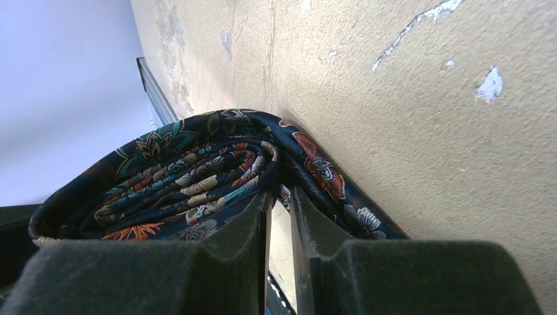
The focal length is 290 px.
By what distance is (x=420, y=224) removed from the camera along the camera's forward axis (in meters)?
0.095

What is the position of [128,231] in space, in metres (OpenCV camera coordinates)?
(-0.066, 0.030, 0.120)

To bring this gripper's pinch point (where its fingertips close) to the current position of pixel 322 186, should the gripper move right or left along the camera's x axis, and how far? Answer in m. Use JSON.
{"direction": "right", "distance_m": 0.019}

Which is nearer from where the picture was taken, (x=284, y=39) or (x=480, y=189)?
(x=480, y=189)

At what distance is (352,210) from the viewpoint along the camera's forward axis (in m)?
0.113

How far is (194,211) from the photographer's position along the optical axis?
0.124 meters

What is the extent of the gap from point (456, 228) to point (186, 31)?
24.1cm

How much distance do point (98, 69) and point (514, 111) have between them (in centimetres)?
57.0

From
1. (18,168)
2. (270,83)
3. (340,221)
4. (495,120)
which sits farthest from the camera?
(18,168)

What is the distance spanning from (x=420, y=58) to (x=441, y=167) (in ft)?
0.102

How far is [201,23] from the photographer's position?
204mm

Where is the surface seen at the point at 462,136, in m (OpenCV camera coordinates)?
(0.046, -0.007, 0.074)

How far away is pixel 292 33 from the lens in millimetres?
119

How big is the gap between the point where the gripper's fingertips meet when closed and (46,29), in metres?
0.472

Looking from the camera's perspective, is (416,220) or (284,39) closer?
(416,220)

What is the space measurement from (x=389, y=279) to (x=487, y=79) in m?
0.058

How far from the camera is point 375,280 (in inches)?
1.23

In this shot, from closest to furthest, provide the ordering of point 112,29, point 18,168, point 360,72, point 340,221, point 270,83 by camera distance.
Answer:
point 360,72, point 340,221, point 270,83, point 112,29, point 18,168

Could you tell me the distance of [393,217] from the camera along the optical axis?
10.5 cm

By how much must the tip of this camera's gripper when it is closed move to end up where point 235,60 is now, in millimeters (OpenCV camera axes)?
(-28, -78, 26)

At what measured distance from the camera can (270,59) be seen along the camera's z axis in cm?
14.0

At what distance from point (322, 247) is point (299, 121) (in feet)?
0.251

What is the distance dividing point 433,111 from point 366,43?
0.030 meters

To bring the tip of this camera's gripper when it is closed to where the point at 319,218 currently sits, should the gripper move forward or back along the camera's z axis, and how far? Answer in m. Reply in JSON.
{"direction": "back", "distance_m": 0.051}

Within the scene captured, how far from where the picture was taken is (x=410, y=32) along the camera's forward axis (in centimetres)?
7.6

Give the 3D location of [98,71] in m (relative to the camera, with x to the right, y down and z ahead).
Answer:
(-0.315, -0.154, 0.479)
